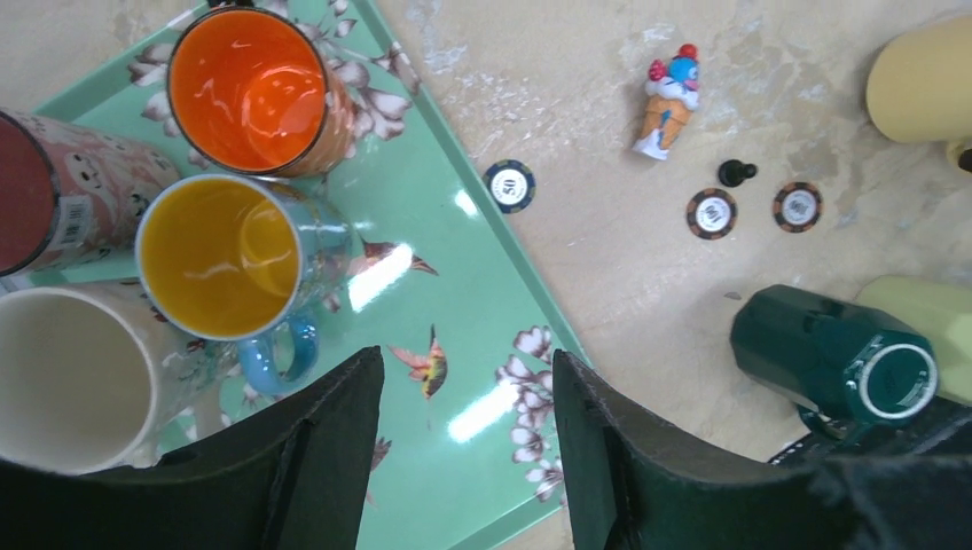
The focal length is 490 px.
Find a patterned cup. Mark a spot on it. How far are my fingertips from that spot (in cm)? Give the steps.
Where the fingertips would meet: at (467, 360), depth ~ 14.8 cm
Patterned cup: at (83, 177), depth ~ 25.2 cm
Ahead = object depth - fingertip depth = 25.2 - 14.8 = 10.4 cm
Right of the fingertips ~ -20.5 cm
Down from the fingertips ~ -7.7 cm
Straight-line distance = sqrt(ahead**2 + right**2 + down**2) = sqrt(10.4**2 + (-20.5)**2 + (-7.7)**2) = 24.2 cm
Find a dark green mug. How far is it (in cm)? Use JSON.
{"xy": [821, 348], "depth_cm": 31.0}
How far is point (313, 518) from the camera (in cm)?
8.8
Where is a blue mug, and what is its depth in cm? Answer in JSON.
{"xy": [241, 243], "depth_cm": 33.7}
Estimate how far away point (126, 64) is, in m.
0.338
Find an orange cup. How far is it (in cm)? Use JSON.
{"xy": [261, 103], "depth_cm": 33.9}
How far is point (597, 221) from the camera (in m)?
0.378
